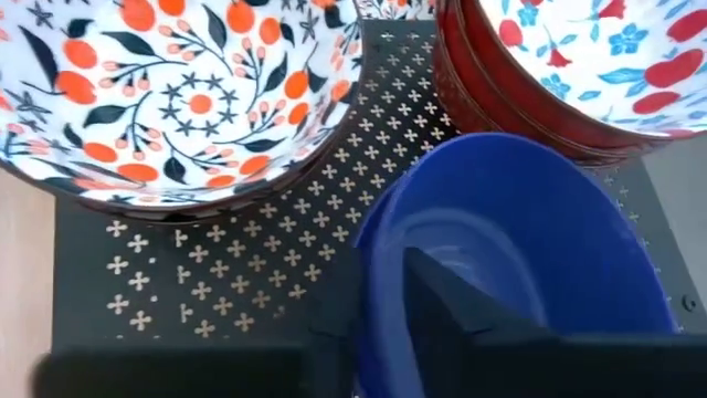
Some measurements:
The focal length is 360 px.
<question>how much to move the arm left or right and up or down so it lines up with the blue mini bowl near column 494, row 205
[inches]</question>
<answer>Right by 2.0 inches and up by 0.1 inches</answer>
<question>Align with the white floral mini bowl near column 610, row 51: left or right?</question>
<answer>Right</answer>
<question>The blue mini bowl near column 494, row 205 — how far ahead of the fingertips along the approach axis in inches?</question>
<answer>1.8 inches</answer>
<question>Can you tell how far the white floral mini bowl near column 610, row 51 is from the camera in inches?</question>
<answer>7.5 inches</answer>
<question>For the tool to point directly at the white floral mini bowl near column 610, row 51, does it move up or down in the camera picture?</question>
<answer>Up</answer>
